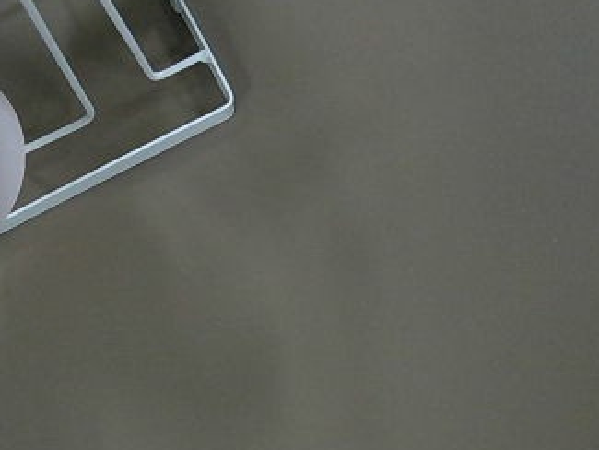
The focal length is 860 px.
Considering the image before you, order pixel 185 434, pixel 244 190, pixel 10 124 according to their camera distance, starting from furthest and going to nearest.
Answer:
pixel 244 190, pixel 185 434, pixel 10 124

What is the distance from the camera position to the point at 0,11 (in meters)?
0.380

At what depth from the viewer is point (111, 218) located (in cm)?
36.5

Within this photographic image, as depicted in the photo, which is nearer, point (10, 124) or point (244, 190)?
point (10, 124)

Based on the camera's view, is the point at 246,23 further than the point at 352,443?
Yes

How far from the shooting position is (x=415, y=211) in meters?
0.373

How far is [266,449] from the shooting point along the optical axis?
0.347m

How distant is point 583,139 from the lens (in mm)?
384

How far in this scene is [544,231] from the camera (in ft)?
1.229

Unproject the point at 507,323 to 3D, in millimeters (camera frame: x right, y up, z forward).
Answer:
(86, -41, 365)

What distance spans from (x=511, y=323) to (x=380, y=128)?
0.099 metres

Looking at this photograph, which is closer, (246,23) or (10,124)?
(10,124)

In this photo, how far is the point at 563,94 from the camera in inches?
15.29

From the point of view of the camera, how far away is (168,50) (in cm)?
38.1

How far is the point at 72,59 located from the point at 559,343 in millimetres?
241

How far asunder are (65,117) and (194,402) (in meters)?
0.137

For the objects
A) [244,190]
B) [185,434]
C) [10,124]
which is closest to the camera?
[10,124]

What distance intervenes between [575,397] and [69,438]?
208 mm

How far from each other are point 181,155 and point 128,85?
0.131 ft

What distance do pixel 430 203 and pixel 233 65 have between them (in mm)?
105

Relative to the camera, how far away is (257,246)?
0.366m

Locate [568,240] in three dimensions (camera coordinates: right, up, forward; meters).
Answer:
(0.112, -0.007, 0.374)

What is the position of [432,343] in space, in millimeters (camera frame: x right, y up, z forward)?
(54, -49, 361)
